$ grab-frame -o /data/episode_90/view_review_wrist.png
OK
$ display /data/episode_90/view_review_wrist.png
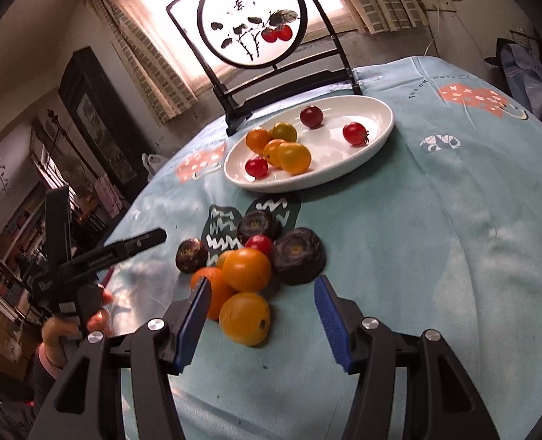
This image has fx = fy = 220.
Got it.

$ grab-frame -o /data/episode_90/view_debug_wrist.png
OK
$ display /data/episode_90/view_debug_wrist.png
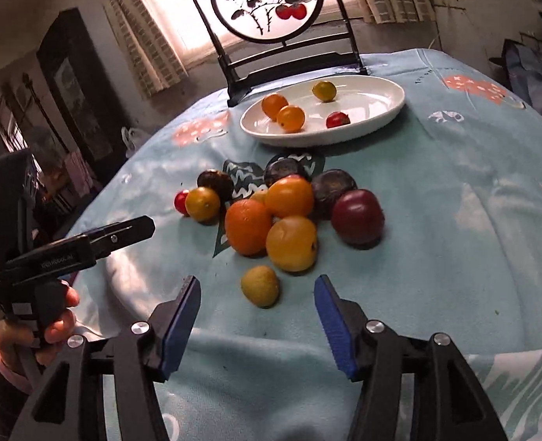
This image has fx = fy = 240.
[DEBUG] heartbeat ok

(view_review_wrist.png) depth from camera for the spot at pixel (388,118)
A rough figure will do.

9 inches

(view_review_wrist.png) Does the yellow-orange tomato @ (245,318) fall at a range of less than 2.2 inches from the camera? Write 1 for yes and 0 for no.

0

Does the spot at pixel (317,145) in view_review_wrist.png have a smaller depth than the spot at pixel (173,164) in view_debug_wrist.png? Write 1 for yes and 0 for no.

1

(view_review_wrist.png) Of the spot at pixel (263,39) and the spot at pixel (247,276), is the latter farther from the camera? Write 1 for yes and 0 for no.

0

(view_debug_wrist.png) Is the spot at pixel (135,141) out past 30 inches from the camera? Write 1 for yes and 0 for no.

1

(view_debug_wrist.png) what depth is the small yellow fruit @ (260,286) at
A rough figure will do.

6 inches

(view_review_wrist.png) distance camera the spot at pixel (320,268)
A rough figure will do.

7 inches

